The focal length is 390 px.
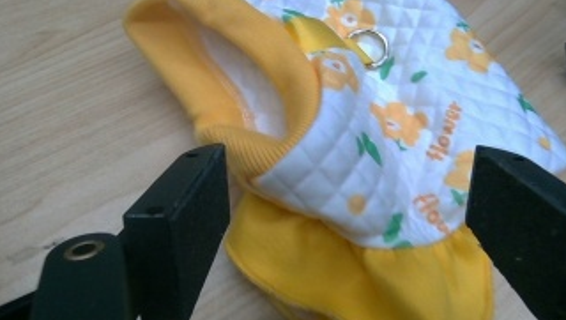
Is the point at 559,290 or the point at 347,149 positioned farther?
the point at 347,149

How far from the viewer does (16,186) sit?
168 millimetres

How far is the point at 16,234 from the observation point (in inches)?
6.23

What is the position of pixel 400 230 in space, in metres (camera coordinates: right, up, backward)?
(0.042, -0.025, -0.134)

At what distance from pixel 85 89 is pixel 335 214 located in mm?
143

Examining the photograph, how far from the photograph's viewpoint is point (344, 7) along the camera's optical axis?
0.210 m

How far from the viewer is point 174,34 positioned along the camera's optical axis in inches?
7.05

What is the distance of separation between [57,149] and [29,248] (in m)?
0.045

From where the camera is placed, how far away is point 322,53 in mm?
157

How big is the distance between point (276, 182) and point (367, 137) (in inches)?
1.56

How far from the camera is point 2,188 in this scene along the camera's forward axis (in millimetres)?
167

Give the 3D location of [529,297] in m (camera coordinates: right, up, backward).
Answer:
(0.047, -0.027, -0.071)

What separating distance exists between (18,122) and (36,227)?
55mm

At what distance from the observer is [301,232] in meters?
0.141

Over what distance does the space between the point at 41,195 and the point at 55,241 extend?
22mm

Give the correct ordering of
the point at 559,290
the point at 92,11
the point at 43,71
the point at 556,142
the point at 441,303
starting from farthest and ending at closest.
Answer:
the point at 92,11, the point at 43,71, the point at 556,142, the point at 441,303, the point at 559,290

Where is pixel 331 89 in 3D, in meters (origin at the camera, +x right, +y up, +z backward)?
(0.018, 0.026, -0.140)

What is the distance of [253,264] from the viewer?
0.137 m

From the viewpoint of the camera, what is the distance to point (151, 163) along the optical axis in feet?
0.576

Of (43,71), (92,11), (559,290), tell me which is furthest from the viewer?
(92,11)

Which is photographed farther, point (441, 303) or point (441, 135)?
point (441, 135)

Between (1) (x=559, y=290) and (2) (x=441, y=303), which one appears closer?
(1) (x=559, y=290)
